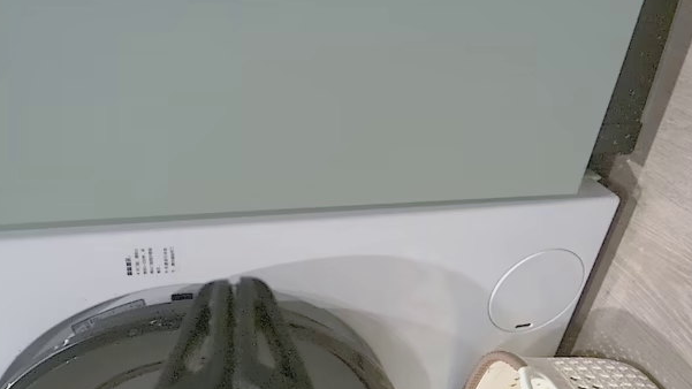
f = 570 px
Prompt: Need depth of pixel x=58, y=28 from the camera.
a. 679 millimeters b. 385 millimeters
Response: b.

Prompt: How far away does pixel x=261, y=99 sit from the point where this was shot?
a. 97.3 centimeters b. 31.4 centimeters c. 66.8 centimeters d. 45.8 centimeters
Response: d.

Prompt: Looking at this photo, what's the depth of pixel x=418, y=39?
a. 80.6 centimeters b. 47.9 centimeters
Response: b.

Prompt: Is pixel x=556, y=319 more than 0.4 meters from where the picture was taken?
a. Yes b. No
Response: a.

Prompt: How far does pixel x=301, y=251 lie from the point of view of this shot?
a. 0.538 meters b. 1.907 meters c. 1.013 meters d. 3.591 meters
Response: a.

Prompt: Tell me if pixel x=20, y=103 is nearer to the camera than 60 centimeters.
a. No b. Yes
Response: b.

